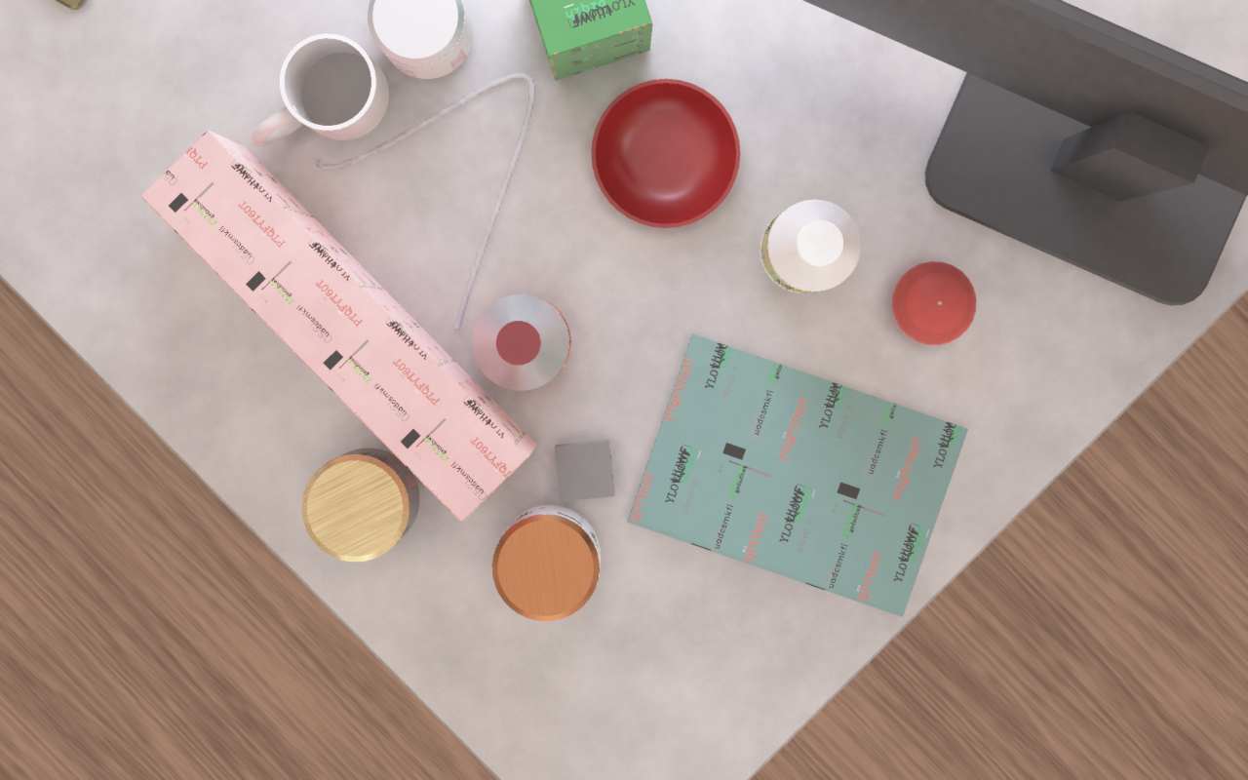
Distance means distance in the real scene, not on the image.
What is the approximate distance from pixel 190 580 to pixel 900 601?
3.321 feet

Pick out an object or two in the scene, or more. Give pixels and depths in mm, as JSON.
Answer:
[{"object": "can", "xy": [547, 563], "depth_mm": 1982}, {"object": "box", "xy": [339, 322], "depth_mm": 1902}]

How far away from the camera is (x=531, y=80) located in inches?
81.90

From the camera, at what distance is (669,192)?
2082 mm

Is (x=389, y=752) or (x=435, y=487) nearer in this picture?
(x=435, y=487)

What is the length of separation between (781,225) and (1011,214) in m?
0.215

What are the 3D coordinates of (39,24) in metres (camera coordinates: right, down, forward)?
(-0.421, -0.263, 2.083)

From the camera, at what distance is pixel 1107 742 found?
287.4 centimetres

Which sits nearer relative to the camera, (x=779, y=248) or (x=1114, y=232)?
(x=779, y=248)

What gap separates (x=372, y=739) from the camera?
9.427ft

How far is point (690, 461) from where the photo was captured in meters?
2.075

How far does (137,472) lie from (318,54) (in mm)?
917

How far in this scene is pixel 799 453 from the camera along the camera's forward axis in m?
2.075

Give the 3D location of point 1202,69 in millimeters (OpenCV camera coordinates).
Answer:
(415, -230, 2074)

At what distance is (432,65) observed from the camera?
6.523ft

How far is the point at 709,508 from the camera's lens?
207.6cm

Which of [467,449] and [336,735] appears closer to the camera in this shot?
[467,449]

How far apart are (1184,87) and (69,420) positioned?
4.981 feet
